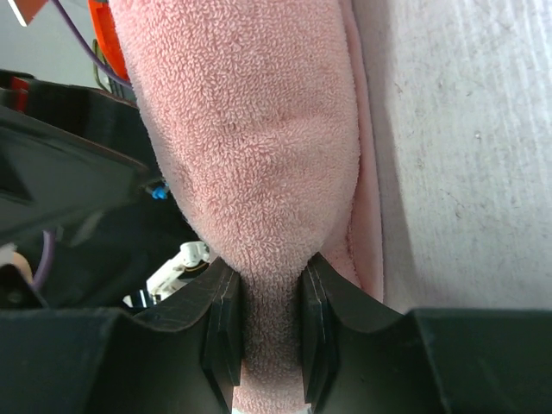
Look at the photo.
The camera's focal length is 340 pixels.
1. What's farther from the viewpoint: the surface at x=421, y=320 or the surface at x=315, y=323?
surface at x=315, y=323
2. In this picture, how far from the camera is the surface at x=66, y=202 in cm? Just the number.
10.4
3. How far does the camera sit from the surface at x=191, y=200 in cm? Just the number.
10.9
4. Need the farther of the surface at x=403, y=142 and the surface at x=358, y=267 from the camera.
surface at x=358, y=267
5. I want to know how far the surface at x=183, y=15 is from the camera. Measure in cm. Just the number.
9.2
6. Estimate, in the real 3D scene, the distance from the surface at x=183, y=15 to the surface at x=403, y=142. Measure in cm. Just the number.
7.6
